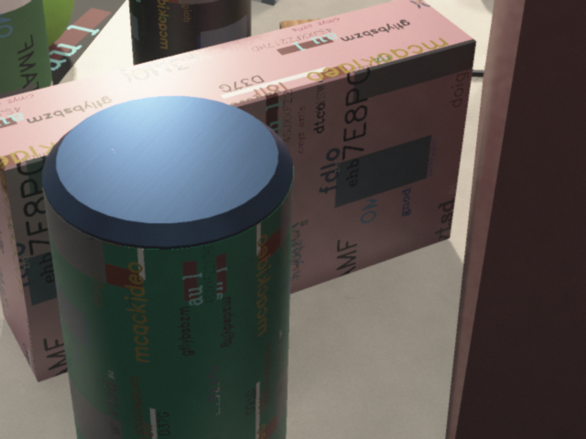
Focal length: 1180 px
The picture puts the spot at (x=265, y=121) at a depth of 39 centimetres.
The picture puts the spot at (x=310, y=323) at a depth of 44 centimetres.
The picture puts the spot at (x=290, y=97) at a depth of 39 centimetres.
The picture puts the can at (x=173, y=270) at a depth of 29 centimetres.
The picture puts the spot at (x=239, y=138) at a depth of 32 centimetres.
The picture puts the spot at (x=293, y=315) at a depth of 44 centimetres.
Looking through the camera, the spot at (x=3, y=434) is about 39 centimetres away.
